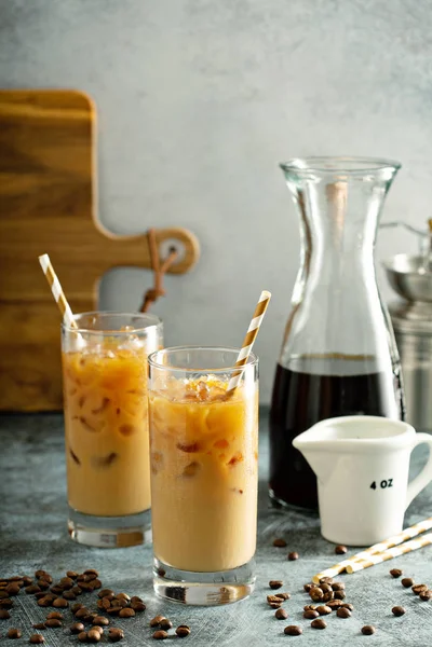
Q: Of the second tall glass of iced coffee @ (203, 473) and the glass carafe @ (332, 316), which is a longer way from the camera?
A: The glass carafe is deeper.
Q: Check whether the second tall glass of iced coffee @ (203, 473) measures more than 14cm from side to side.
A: no
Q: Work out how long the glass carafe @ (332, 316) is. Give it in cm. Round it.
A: Maybe 24cm.
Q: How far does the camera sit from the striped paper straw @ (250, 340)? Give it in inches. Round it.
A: 37in, roughly.
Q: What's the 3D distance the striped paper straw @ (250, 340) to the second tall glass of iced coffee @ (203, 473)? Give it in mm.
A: Best guess: 85mm.
